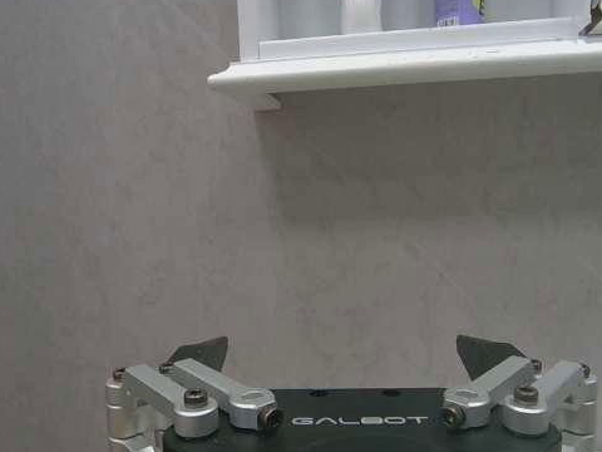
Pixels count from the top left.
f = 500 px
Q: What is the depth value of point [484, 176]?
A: Roughly 0.489 m.
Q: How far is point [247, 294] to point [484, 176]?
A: Roughly 0.280 m in a straight line.
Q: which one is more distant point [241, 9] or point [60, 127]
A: It would be point [60, 127].
